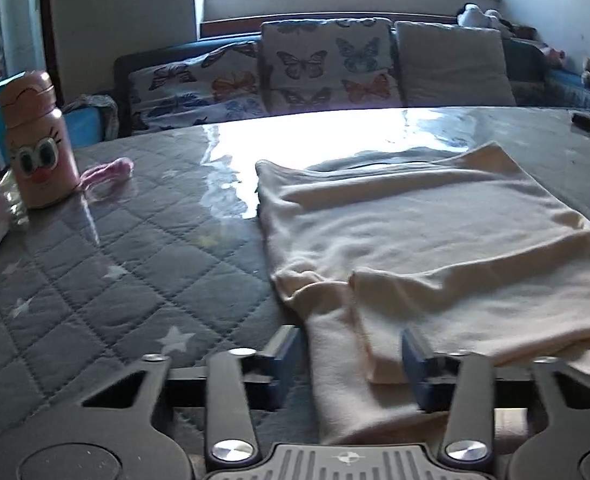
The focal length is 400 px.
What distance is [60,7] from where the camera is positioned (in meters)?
1.553

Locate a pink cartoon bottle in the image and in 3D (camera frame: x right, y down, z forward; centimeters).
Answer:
(38, 151), at (-28.7, -9.5, 37.2)

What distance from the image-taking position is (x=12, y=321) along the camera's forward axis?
0.249 metres

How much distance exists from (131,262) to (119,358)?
0.101 meters

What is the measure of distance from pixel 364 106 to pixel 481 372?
1787mm

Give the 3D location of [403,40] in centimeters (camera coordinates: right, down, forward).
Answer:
(49.6, -95.9, 170.9)

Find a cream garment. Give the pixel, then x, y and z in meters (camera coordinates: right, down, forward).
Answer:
[429, 248], at (0.101, 0.006, 0.292)

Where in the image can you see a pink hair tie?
(107,172)

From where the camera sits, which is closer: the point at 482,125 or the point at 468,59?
the point at 482,125

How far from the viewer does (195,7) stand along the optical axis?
1.710 metres

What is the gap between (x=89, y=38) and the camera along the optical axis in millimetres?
1673

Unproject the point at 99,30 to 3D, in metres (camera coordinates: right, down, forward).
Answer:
(-1.025, -1.036, 1.661)

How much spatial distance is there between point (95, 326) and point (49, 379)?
0.169 feet

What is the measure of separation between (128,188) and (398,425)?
0.383 metres

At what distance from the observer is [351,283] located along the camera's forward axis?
0.226m

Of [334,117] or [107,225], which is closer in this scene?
[107,225]

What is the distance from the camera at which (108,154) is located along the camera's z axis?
0.539 metres

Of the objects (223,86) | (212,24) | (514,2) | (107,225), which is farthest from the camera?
(514,2)

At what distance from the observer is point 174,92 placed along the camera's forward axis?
1631mm

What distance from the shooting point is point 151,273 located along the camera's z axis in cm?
29.1
